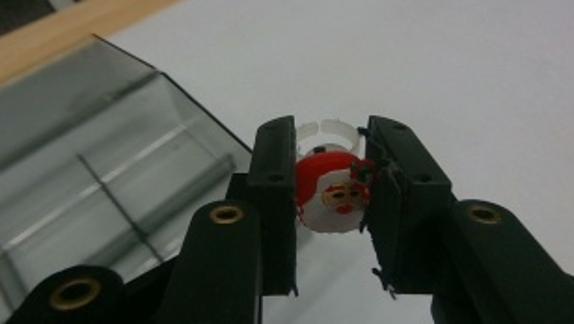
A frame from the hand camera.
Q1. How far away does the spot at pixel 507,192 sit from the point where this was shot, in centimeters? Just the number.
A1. 22.4

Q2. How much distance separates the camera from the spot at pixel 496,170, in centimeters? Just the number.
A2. 23.2

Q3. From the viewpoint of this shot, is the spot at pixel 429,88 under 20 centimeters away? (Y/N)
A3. N

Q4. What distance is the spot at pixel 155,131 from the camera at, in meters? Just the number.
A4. 0.256

